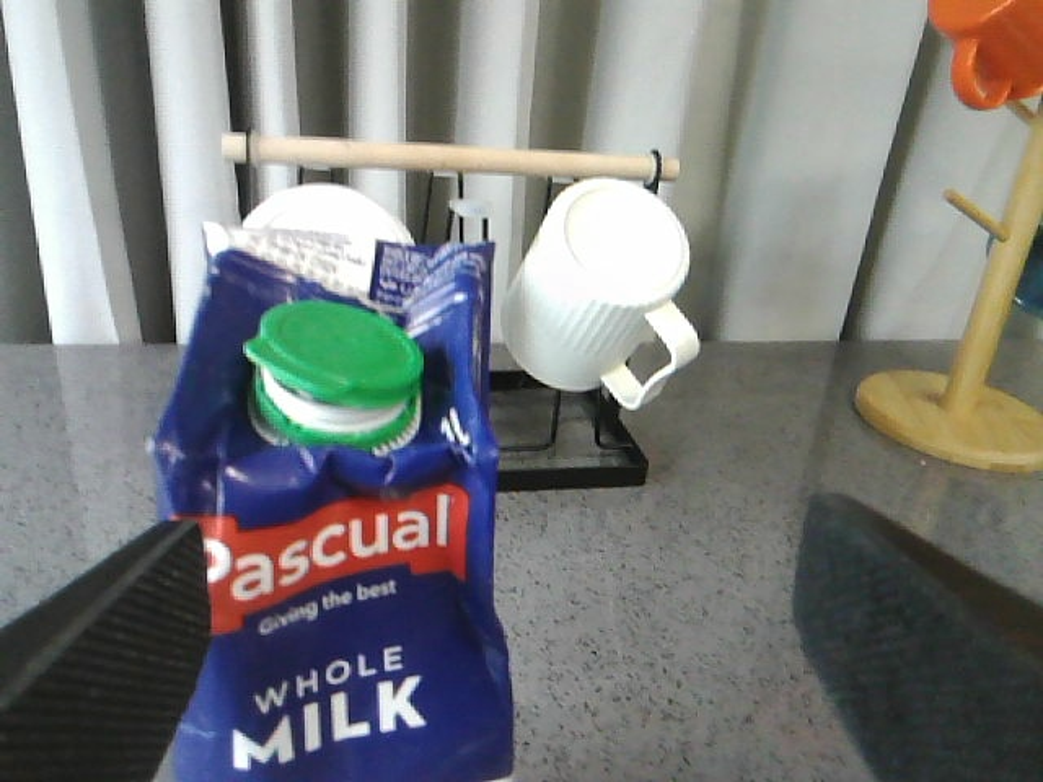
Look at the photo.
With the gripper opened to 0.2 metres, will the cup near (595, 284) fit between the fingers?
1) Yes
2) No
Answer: 1
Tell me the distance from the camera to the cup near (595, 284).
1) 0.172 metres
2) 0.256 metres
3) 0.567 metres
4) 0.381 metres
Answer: 4
